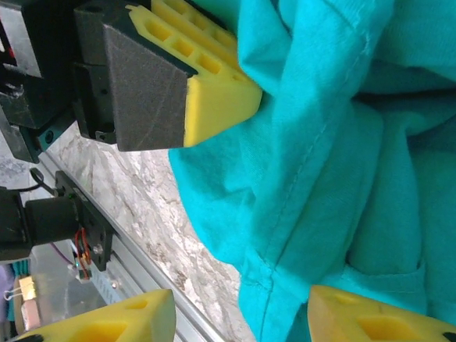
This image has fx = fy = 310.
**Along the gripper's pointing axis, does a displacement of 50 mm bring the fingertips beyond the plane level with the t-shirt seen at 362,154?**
yes

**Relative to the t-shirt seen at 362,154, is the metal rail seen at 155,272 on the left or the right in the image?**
left

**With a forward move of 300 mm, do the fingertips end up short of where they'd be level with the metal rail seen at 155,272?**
no

